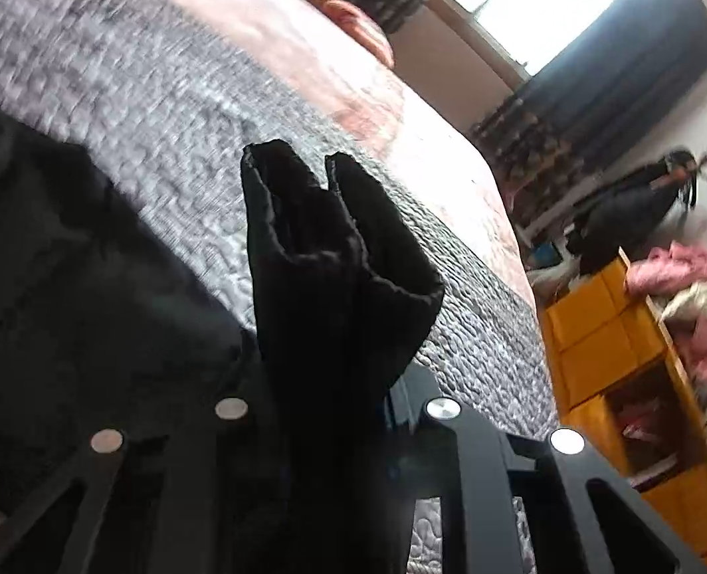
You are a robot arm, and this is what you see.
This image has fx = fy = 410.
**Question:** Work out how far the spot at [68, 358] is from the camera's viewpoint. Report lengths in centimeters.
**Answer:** 19 centimeters

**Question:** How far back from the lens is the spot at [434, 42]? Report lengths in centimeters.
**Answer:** 274 centimeters

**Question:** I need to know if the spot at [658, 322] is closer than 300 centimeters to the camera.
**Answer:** yep

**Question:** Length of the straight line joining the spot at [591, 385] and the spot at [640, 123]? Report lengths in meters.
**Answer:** 2.53 meters

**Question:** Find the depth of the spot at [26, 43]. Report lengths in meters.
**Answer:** 0.28 meters

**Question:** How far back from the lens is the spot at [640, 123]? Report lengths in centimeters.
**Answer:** 276 centimeters

